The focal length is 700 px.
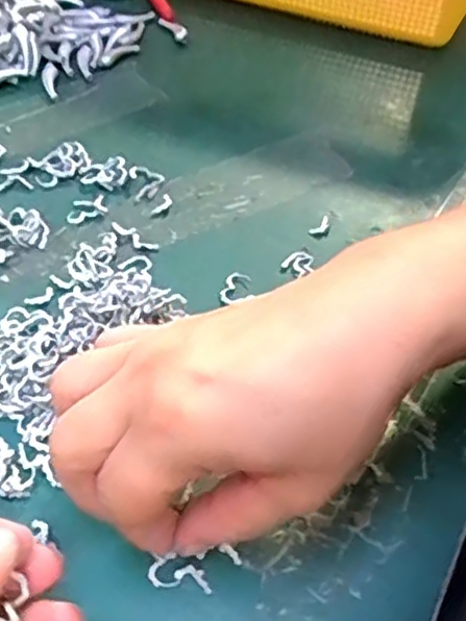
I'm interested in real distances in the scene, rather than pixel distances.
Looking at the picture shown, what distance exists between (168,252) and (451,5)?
231 millimetres

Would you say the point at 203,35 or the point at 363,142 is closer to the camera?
the point at 363,142

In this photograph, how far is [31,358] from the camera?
0.284 m

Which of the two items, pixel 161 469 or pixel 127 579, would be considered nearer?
pixel 161 469

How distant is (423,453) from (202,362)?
123 millimetres

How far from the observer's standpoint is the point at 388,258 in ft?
0.716

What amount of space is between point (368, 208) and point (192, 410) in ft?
0.684

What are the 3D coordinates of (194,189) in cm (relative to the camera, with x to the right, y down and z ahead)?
(-2.1, -6.4, 37.2)

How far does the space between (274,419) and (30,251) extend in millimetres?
189

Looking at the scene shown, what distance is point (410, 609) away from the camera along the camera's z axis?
0.795 ft

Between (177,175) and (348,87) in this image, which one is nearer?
(177,175)

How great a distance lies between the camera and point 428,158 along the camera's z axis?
0.397 m

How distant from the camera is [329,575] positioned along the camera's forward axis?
0.247m

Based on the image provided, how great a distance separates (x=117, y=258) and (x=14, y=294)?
0.052 m

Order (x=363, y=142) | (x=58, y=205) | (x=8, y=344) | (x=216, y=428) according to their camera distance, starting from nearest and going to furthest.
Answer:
(x=216, y=428) → (x=8, y=344) → (x=58, y=205) → (x=363, y=142)

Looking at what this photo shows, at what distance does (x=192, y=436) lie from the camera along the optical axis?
0.193 metres

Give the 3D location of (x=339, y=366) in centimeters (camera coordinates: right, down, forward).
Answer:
(3.0, 1.6, 20.0)

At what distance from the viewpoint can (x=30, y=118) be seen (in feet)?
1.322

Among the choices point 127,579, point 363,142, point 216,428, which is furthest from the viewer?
point 363,142

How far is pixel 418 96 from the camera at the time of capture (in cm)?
43.1

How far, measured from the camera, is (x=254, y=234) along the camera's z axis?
1.156ft

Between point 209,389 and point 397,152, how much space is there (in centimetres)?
25.4

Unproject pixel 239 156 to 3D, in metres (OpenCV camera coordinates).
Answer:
(0.003, -0.084, 0.390)
